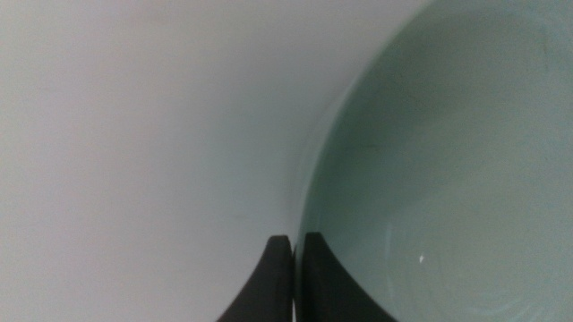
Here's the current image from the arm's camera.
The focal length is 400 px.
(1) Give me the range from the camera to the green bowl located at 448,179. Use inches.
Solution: I'd say 5.6 inches.
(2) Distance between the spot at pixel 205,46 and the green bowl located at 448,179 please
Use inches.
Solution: roughly 6.4 inches
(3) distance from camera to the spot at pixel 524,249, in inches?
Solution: 6.0 inches, roughly.
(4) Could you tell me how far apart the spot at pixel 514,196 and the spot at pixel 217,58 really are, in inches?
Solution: That's roughly 6.8 inches.
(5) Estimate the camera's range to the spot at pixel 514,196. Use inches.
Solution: Roughly 5.8 inches.
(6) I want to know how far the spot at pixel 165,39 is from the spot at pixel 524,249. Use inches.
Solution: It's about 8.2 inches.
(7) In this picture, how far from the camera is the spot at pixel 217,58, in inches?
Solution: Roughly 9.5 inches.
